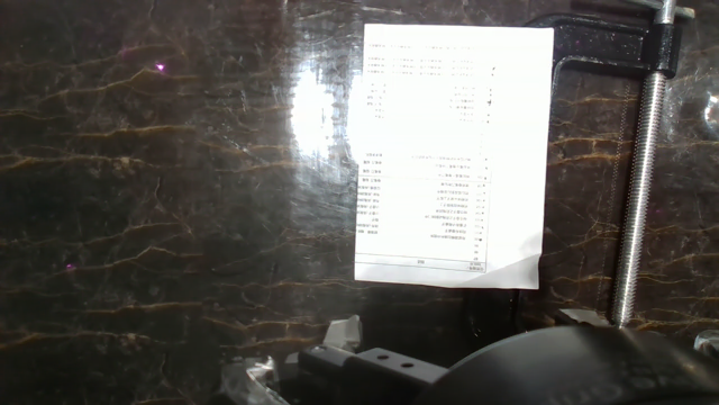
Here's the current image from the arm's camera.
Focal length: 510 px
Query: I'd like the distance from the camera to the spot at column 115, row 170.
Options: 80.5cm | 42.3cm
Result: 42.3cm
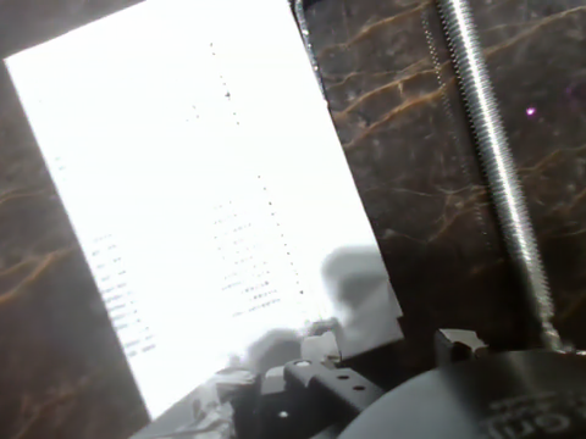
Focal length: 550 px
Query: I'd like the distance from the camera to the spot at column 121, row 239.
Options: 45.0cm | 19.5cm | 29.6cm | 12.8cm
Result: 29.6cm
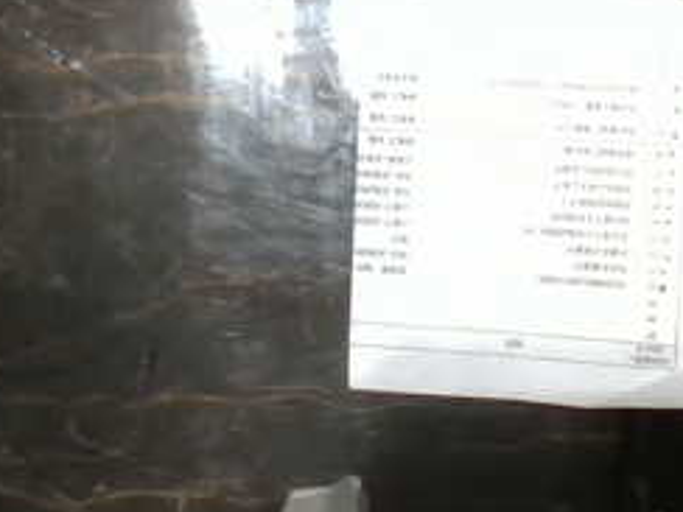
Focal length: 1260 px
Query: I'd like the distance from the camera to the spot at column 594, row 275.
Options: 18.0cm | 11.9cm | 41.5cm | 27.3cm
Result: 41.5cm
